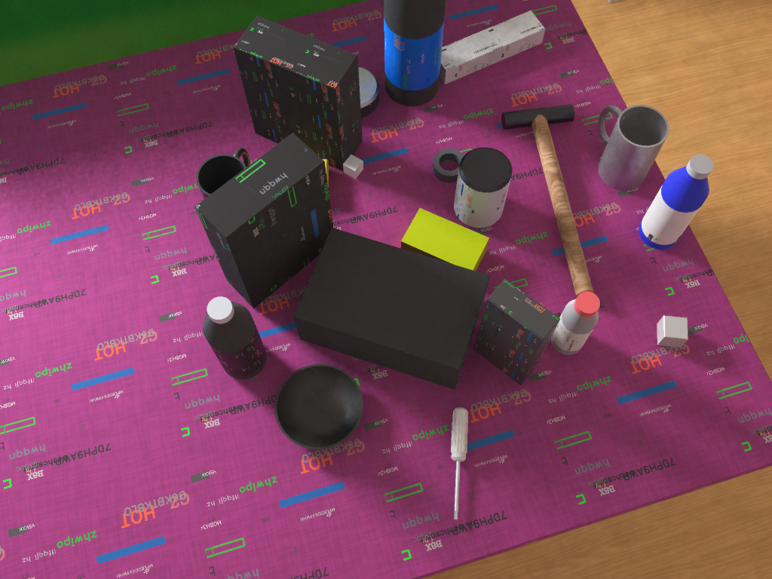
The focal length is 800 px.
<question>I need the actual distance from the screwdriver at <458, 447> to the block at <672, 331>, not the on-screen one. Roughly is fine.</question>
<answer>334 mm</answer>
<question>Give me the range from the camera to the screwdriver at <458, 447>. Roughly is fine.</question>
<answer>1041 mm</answer>
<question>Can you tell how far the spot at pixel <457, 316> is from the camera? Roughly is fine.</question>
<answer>1047 mm</answer>
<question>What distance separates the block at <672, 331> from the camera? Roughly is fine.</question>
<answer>1093 mm</answer>
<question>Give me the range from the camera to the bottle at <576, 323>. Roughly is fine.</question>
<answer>1025 mm</answer>
